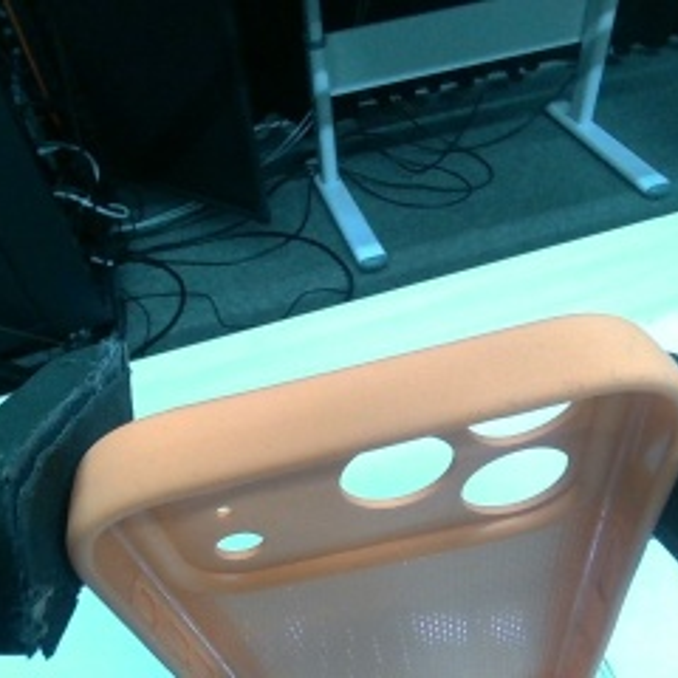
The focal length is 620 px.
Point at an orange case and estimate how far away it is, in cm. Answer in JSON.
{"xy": [427, 583], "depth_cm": 9.3}
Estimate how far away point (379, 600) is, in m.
0.095
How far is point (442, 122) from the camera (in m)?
1.826
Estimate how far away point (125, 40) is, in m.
1.233
